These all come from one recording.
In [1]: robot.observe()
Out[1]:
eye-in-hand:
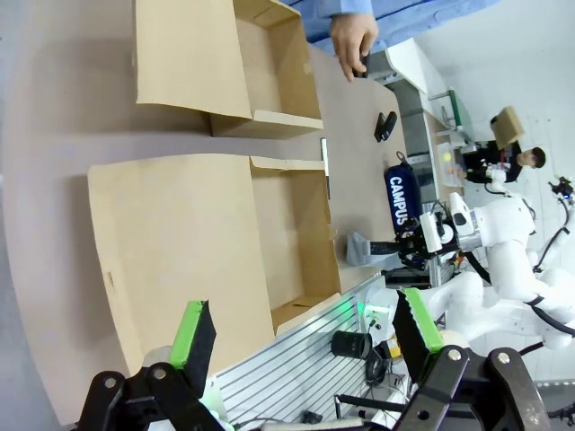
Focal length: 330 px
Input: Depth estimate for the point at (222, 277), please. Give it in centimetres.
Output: 36.3 centimeters
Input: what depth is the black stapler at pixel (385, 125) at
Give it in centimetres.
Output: 95.8 centimeters
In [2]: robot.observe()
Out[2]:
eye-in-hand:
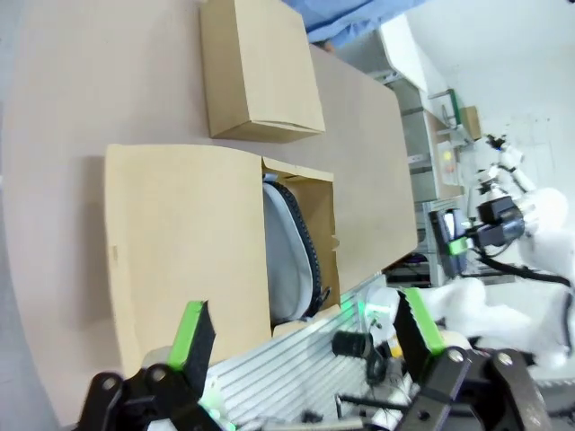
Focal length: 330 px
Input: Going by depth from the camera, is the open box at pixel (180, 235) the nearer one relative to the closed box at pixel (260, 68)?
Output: yes
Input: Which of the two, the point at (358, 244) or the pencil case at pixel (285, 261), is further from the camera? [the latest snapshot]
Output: the point at (358, 244)
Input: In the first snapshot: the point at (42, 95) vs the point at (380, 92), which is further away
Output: the point at (380, 92)
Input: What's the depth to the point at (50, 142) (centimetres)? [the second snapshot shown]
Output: 28.8 centimeters
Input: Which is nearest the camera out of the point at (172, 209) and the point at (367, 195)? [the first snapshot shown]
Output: the point at (172, 209)
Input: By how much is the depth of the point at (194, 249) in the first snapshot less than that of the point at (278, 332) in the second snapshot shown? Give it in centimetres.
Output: 7.7 centimeters
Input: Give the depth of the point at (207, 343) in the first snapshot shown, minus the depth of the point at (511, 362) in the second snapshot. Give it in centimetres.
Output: 4.6 centimeters
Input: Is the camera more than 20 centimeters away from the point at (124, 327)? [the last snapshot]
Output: yes
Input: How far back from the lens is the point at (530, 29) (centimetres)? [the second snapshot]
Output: 171.2 centimeters
